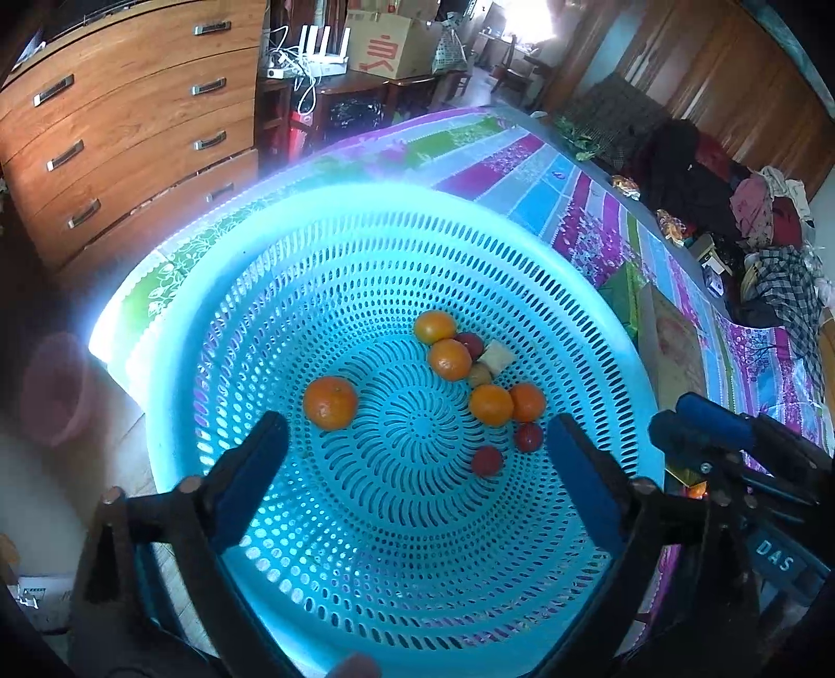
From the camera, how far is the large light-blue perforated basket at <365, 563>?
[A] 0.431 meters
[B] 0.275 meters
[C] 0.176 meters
C
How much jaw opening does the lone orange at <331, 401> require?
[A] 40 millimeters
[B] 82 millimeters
A
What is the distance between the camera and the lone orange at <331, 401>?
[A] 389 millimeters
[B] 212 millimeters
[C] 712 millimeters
B
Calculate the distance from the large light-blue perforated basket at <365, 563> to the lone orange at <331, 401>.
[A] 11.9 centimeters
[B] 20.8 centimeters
A
